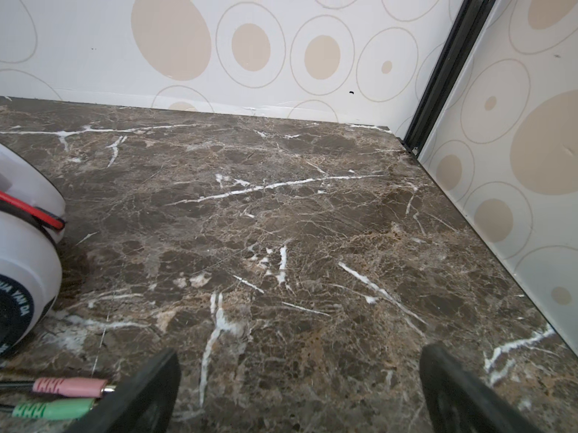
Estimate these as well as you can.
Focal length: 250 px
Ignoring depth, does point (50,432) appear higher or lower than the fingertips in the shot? lower
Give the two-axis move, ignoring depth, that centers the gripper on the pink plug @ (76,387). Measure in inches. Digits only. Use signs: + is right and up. -5.1, -2.4
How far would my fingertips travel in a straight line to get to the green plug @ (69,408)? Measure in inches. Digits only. 5.6
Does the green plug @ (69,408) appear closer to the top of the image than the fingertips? no
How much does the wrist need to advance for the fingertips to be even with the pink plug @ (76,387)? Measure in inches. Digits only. 1.1
